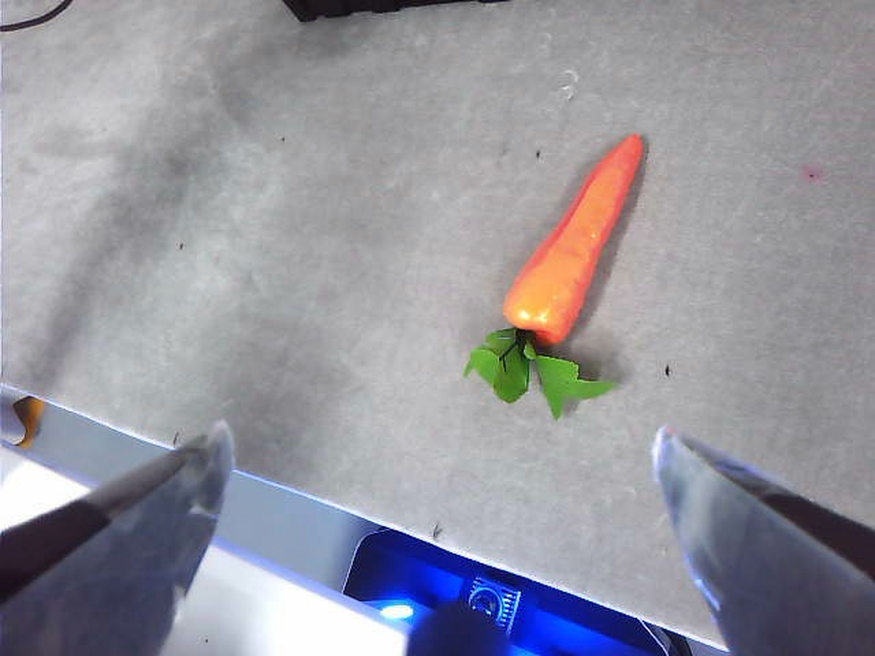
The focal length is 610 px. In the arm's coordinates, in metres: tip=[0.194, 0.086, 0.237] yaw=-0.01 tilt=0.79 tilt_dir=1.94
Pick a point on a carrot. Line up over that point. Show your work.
Carrot: pixel (574, 246)
Spot straight below the gripper: (592, 512)
Error right in the picture: about 0.006 m (measured in the arm's xy plane; from this camera angle, the point appears left of the landing spot)
Error up in the picture: about 0.144 m
Picture right, in the arm's axes = (cos(yaw), sin(yaw)) = (cos(-0.01), sin(-0.01)) = (1.000, -0.010)
Picture up, in the arm's axes = (-sin(yaw), cos(yaw)) = (0.010, 1.000)
Move = error right * picture right + error up * picture up = 0.006 * (1.000, -0.010) + 0.144 * (0.010, 1.000) = (0.007, 0.144) m
New position = tip + move = (0.194, 0.086) + (0.007, 0.144) = (0.201, 0.230) m
Distance to move = sqrt(0.007^2 + 0.144^2) = 0.144 m
Already lined up (within 0.02 m)? 0.144 >= 0.02, so no
